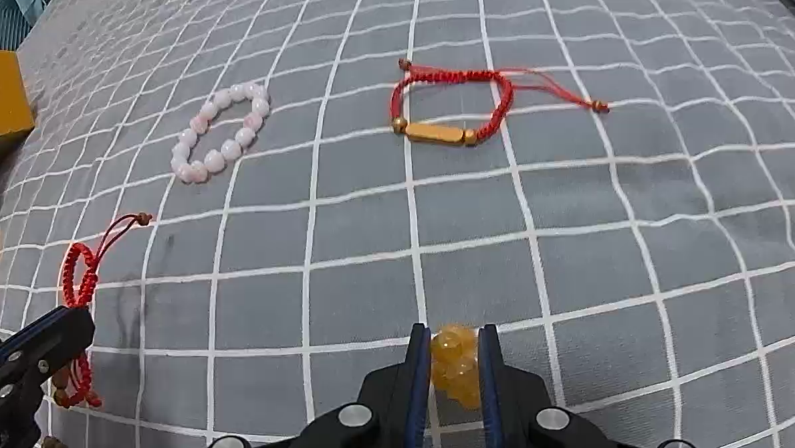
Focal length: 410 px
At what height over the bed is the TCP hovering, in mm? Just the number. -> 26
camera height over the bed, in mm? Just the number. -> 157
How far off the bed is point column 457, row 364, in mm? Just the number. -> 26
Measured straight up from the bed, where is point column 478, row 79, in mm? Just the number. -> 0
